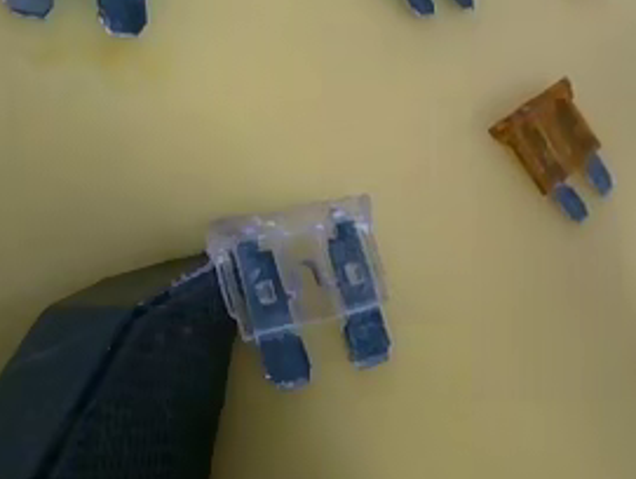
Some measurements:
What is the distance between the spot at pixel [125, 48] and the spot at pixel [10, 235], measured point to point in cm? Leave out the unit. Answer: 2.6
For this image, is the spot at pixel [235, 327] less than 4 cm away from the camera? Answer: no
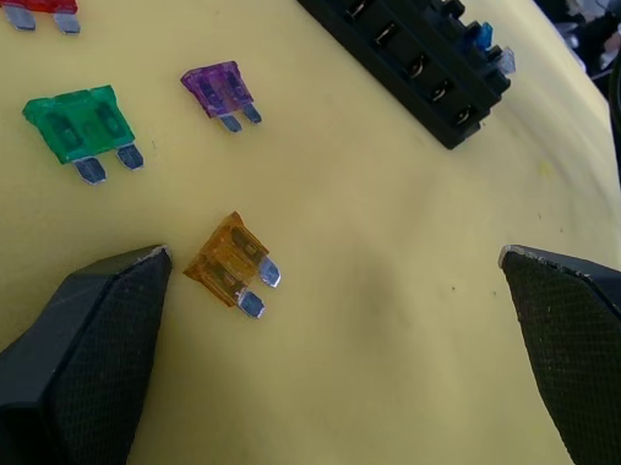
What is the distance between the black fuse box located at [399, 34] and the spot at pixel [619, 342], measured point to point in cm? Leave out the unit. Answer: 15.9
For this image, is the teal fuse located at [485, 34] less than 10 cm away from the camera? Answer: no
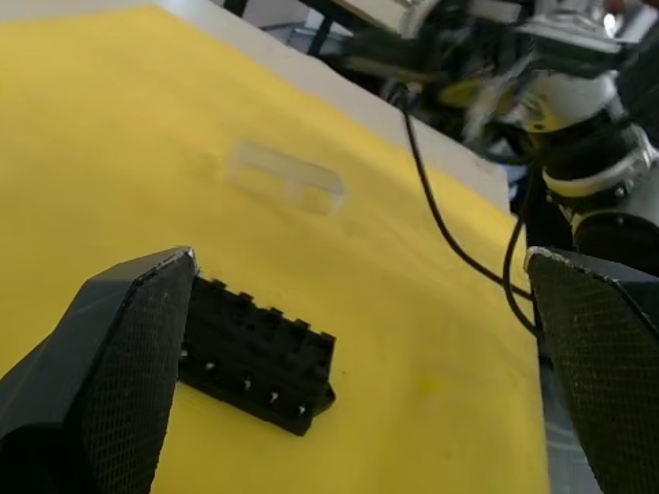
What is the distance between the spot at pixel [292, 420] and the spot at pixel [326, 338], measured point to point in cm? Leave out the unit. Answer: 4.2
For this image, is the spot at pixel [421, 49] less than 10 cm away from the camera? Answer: no
